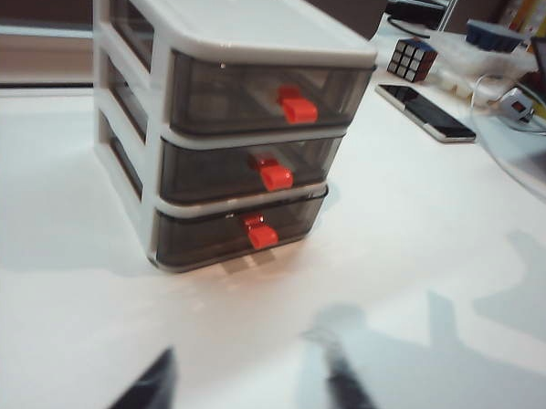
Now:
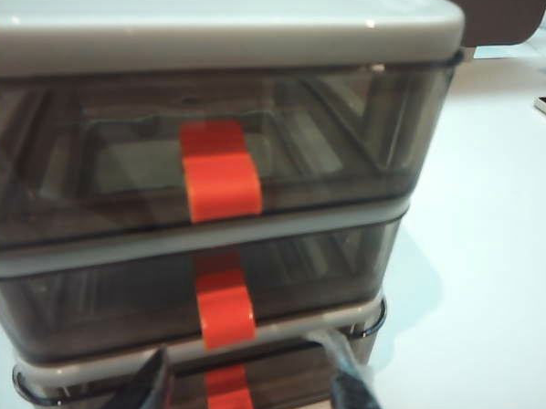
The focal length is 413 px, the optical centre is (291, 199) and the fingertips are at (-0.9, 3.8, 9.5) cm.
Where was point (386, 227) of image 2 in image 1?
[334, 141]
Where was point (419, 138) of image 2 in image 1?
[352, 100]
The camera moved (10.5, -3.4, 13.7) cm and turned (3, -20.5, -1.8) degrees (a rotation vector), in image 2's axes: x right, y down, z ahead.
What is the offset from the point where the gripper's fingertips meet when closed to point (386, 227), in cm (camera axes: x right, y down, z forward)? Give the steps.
Match in image 1: (334, 141)
Lens distortion: small
With the camera's turn undone = (334, 141) rotated by (-3, 20.5, 1.8) degrees = (497, 162)
Disparity in x = 497 - 386 = 111 px
Pixels from centre = 497 - 291 = 206 px
Depth = (focal length * move right - pixels from centre * move ahead) / disparity = (413 * 10.5 - 206 * 13.7) / 111 = (4336.5 - 2822.2) / 111 = 1514.3 / 111 = 13.6 cm
Right of the camera = (x - centre x) * depth / focal length = (386 - 291) * 13.6 / 413 = 3.1 cm
Down from the camera = (y - centre y) * depth / focal length = (227 - 199) * 13.6 / 413 = 0.9 cm
Offset = (right, down, depth) - fingertips = (3.1, 0.9, 13.6) - (-0.9, 3.8, 9.5) = (4.0, -2.9, 4.1) cm
Would closing now pinch that exact spot? no
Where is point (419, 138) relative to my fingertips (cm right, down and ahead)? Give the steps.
Match in image 1: (352, 100)
Lens distortion: small
With the camera's turn undone = (352, 100) rotated by (-3, 20.5, 1.8) degrees = (520, 116)
Disparity in x = 520 - 419 = 101 px
Pixels from centre = 520 - 291 = 229 px
Depth = (focal length * move right - pixels from centre * move ahead) / disparity = (413 * 10.5 - 229 * 13.7) / 101 = (4336.5 - 3137.3) / 101 = 1199.2 / 101 = 11.9 cm
Right of the camera = (x - centre x) * depth / focal length = (419 - 291) * 11.9 / 413 = 3.7 cm
Down from the camera = (y - centre y) * depth / focal length = (138 - 199) * 11.9 / 413 = -1.8 cm
Offset = (right, down, depth) - fingertips = (3.7, -1.8, 11.9) - (-0.9, 3.8, 9.5) = (4.6, -5.6, 2.4) cm
Would closing now pinch that exact spot? no
